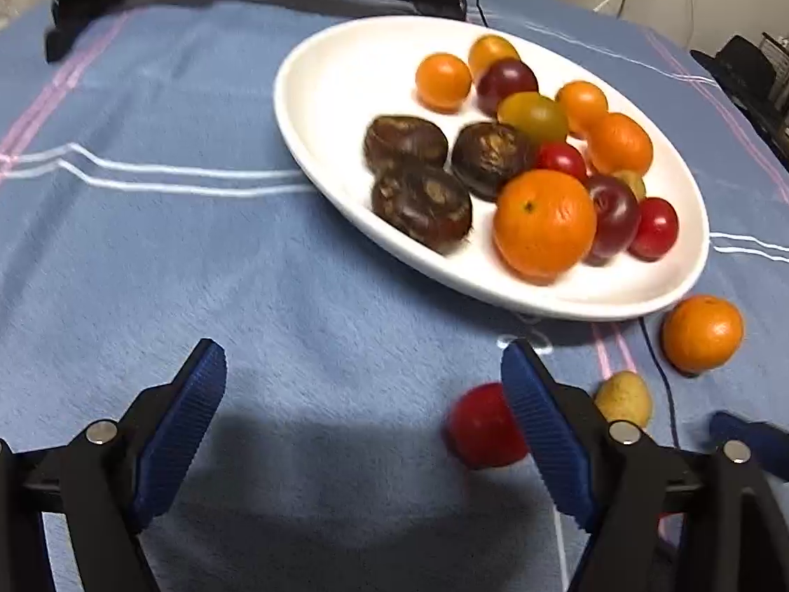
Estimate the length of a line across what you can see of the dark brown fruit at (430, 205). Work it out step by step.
True size ≈ 4.1 cm
Edges: (381, 174), (468, 230)
Size in pixels = √((468 − 381)² + (230 − 174)²) = 103 px
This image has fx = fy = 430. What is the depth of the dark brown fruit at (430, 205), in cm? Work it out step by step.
Depth = focal length × true size ÷ size in pixels = 430 × 4.1 ÷ 103 = 17.1 cm
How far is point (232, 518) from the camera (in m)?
0.106
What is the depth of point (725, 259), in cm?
21.3
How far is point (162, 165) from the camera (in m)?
0.197
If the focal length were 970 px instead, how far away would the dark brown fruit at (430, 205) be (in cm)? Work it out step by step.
Depth = focal length × true size ÷ size in pixels = 970 × 4.1 ÷ 103 = 38.6 cm
